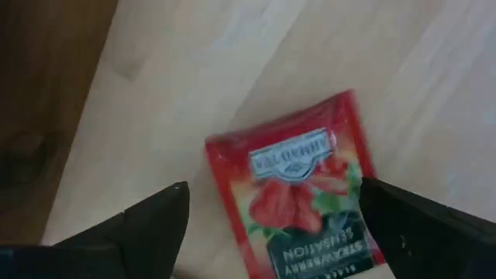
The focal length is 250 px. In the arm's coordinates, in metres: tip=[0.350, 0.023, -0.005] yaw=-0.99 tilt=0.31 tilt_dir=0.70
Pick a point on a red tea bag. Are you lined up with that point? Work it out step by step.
Red tea bag: at (290, 163)
Where the gripper would land: (273, 185)
Error right in the image ≈ 0.008 m
Error up in the image ≈ 0.010 m
Image right, in the arm's axes = (cos(yaw), sin(yaw)) = (cos(-0.99), sin(-0.99)) = (0.549, -0.836)
Image up, in the arm's axes = (-sin(yaw), cos(yaw)) = (0.836, 0.549)
Move = error right × image right + error up × image up = 0.008 × (0.549, -0.836) + 0.010 × (0.836, 0.549) = (0.013, -0.001) m
Goal = tip + move = (0.350, 0.023) + (0.013, -0.001) = (0.363, 0.022) m
Length of the move = √(0.013² + (-0.001)²) = 0.013 m
Lined up (within 0.02 m)? 0.013 < 0.02, so yes
